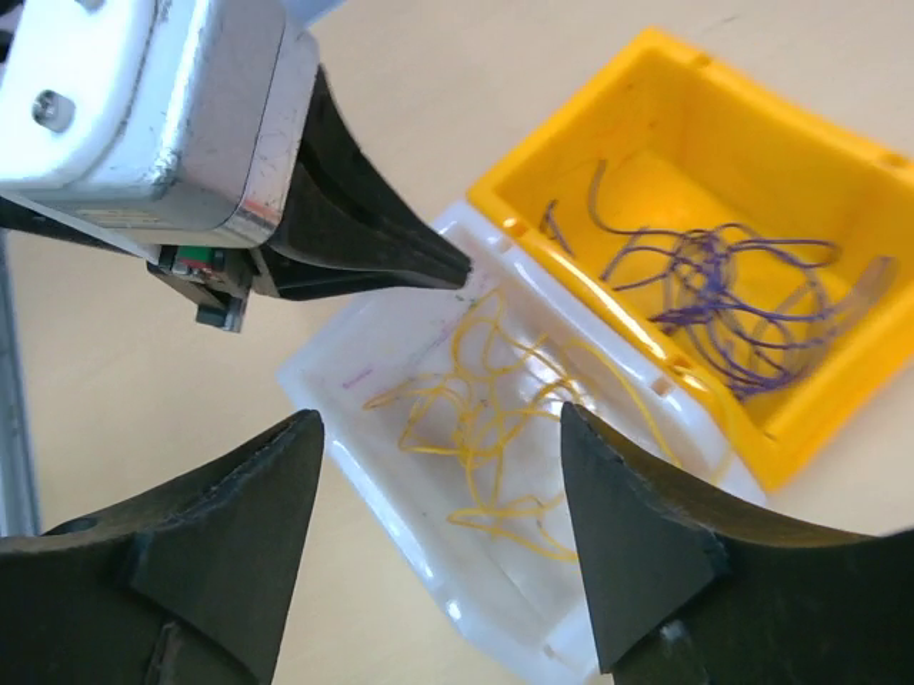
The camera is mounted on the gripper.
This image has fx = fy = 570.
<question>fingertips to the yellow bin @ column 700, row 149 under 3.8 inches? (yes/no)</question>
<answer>no</answer>
